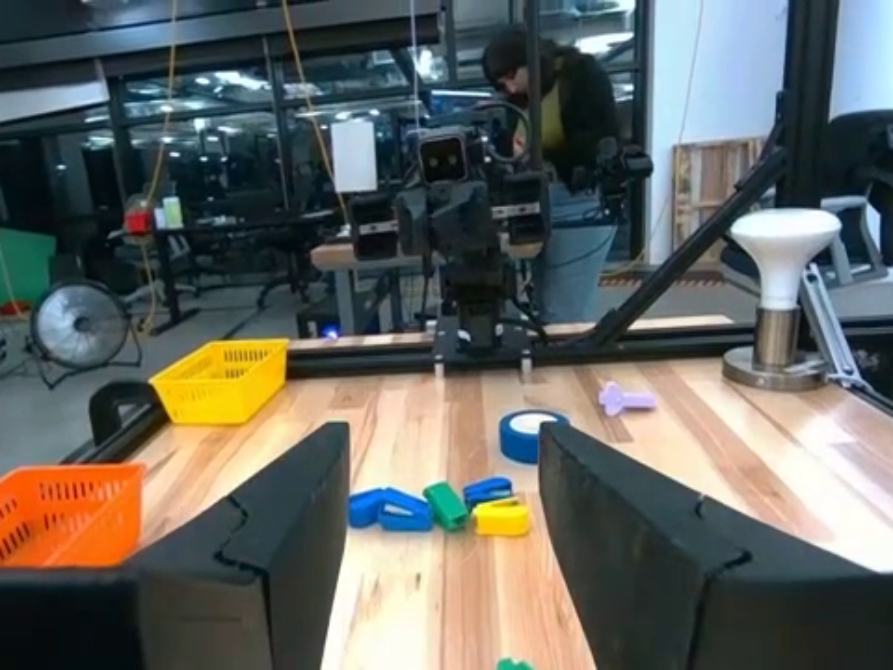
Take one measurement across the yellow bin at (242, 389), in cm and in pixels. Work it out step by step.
Physical size ≈ 15.7 cm
Edge pixels: (153, 385), (285, 380)
Size in pixels = sqrt((285 - 153)^2 + (385 - 380)^2) = 132 px
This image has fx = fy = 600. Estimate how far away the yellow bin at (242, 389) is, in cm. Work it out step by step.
Depth = focal length * physical size / size in pixels = 600 * 15.7 / 132 = 71.4 cm
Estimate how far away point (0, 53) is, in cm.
450.8
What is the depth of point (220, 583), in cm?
4.7
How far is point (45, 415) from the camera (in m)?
3.134
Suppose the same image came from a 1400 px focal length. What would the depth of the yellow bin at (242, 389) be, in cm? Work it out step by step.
Depth = focal length * physical size / size in pixels = 1400 * 15.7 / 132 = 166.5 cm
